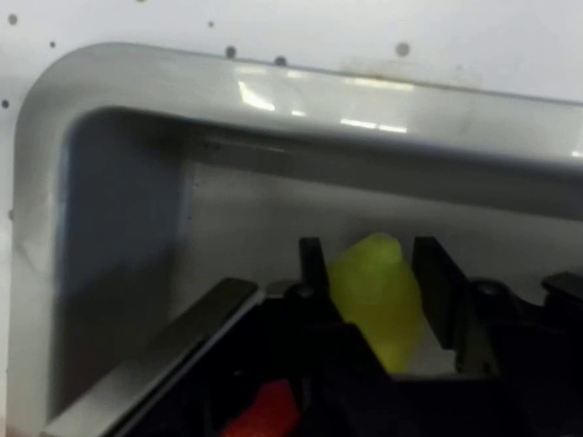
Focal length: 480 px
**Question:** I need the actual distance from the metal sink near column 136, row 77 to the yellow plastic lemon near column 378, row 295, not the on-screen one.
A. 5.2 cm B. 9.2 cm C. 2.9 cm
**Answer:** B

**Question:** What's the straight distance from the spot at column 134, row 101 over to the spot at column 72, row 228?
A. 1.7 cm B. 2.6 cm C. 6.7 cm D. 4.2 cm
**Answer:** D

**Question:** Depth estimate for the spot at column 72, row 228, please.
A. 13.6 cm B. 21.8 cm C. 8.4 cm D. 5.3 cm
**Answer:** A

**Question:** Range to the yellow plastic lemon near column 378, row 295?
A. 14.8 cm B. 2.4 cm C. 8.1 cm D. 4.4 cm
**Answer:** A

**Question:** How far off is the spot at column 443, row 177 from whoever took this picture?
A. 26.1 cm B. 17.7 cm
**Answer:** B

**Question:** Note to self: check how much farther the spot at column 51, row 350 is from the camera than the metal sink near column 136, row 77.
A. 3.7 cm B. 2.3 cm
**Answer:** B

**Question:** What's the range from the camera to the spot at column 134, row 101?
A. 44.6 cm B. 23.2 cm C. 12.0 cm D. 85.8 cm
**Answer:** C

